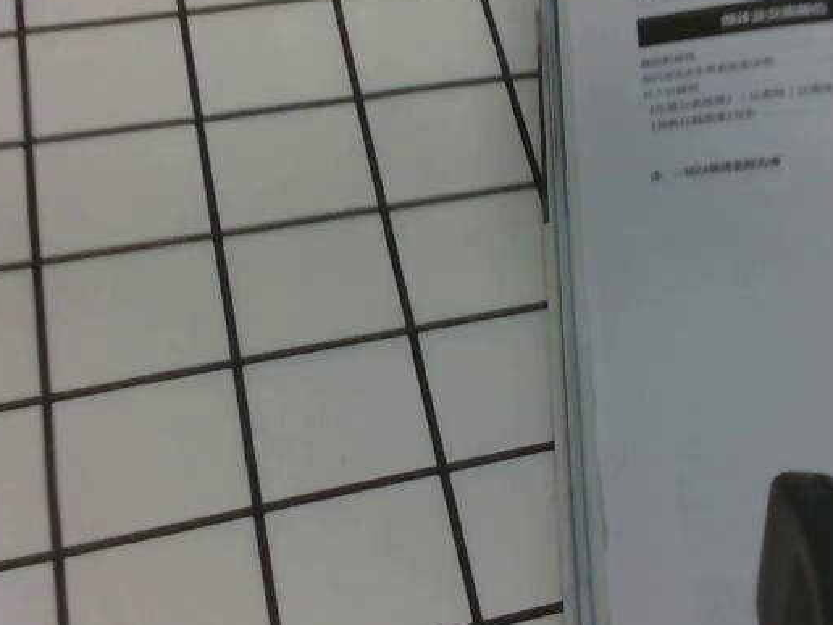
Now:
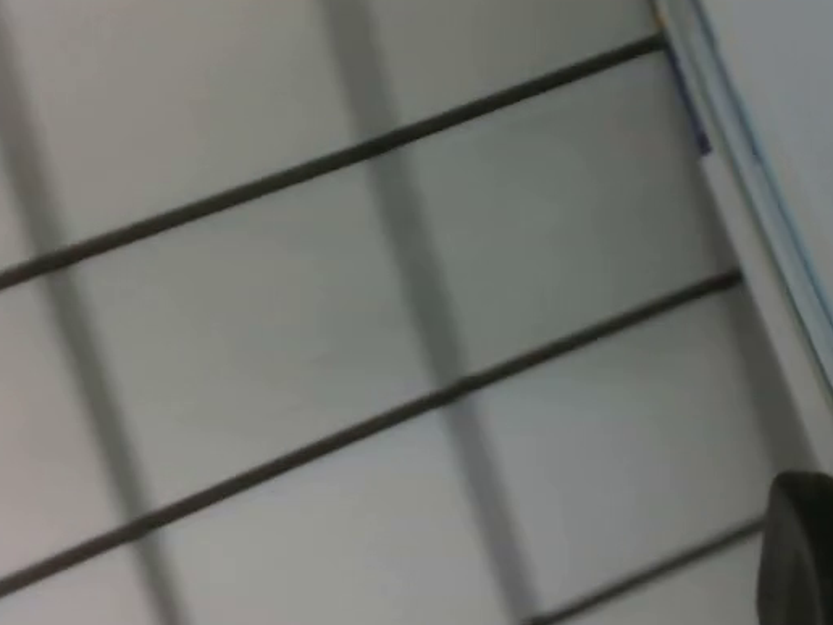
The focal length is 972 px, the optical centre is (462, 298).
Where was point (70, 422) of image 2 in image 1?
[552, 413]
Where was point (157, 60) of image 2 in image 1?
[621, 231]
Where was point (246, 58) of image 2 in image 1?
[669, 236]
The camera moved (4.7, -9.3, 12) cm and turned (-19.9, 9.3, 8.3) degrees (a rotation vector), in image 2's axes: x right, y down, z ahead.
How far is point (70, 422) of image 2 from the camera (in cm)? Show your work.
Same point in image 1: (552, 413)
Lens distortion: small
Corrected for the turn = (552, 413) rotated by (19.9, -9.3, -8.3) degrees = (384, 69)
Shift in y = 69 - 422 = -353 px
Pixels from centre = 69 - 298 = -229 px
Depth = (focal length * move down - pixels from centre * move ahead) / shift = (972 * (-9.3) - (-229) * 12) / (-353) = (-9039.6 - (-2748)) / (-353) = -6291.6 / (-353) = 17.8 cm
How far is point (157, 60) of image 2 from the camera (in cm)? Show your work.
Same point in image 1: (621, 231)
Lens distortion: small
Corrected for the turn = (621, 231) rotated by (19.9, -9.3, -8.3) degrees = (430, -141)
Shift in x = 430 - 157 = 273 px
Pixels from centre = 430 - 462 = -32 px
Depth = (focal length * move right - pixels from centre * move ahead) / shift = (972 * 4.7 - (-32) * 12) / 273 = (4568.4 - (-384)) / 273 = 4952.4 / 273 = 18.1 cm
